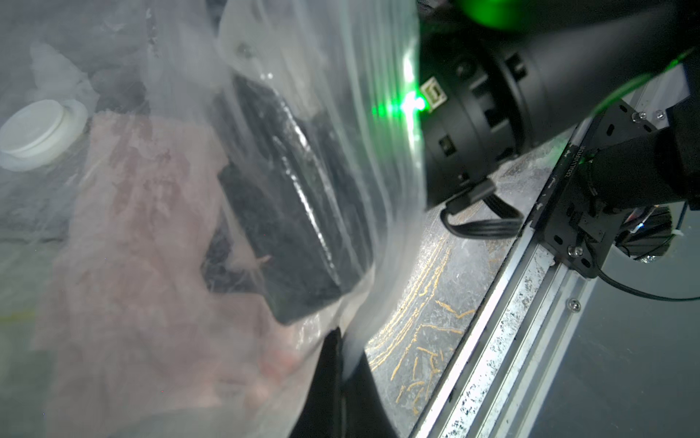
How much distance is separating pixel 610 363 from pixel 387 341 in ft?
0.74

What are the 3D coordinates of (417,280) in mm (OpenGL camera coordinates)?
(68, -63, -232)

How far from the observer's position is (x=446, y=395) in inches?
8.65

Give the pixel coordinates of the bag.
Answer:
[379,159]

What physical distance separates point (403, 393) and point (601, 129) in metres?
0.34

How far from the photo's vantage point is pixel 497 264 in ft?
0.80

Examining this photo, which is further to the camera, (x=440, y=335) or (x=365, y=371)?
(x=440, y=335)

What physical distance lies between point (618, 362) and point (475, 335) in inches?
5.91

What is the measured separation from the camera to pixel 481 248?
0.804 ft

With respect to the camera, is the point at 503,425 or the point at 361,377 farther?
the point at 503,425

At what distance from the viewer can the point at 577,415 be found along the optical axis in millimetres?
230

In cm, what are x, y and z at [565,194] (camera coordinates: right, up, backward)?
(22.9, 1.4, -25.5)

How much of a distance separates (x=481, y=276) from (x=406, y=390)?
121 millimetres

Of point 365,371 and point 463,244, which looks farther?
point 463,244

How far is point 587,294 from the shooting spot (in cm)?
24.8

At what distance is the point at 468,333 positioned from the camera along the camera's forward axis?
0.23m

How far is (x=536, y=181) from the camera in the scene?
0.27 meters

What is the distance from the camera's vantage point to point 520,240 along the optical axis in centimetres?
25.1
